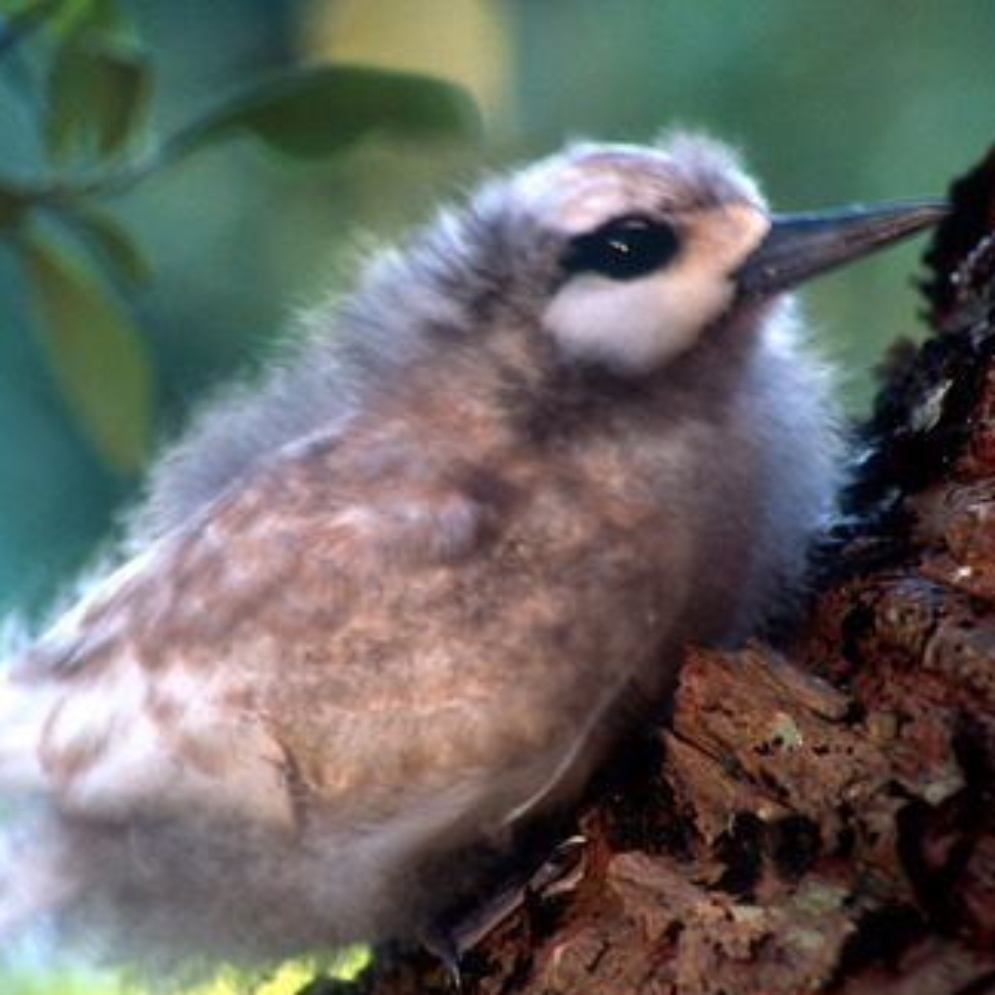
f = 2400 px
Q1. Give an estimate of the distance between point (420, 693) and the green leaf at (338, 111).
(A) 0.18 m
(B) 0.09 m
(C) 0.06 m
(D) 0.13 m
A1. D

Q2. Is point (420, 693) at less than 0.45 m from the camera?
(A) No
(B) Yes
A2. B

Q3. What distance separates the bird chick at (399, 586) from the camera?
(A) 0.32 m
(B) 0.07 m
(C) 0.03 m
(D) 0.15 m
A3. A

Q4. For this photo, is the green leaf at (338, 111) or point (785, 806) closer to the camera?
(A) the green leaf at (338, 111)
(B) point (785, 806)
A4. B

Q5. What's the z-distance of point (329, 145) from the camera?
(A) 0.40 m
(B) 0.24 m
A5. A

